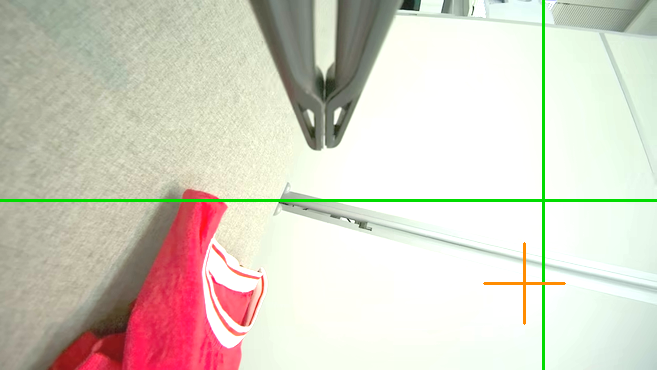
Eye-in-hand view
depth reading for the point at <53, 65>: 11.0 cm
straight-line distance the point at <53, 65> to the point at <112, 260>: 12.3 cm
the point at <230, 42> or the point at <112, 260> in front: the point at <112, 260>
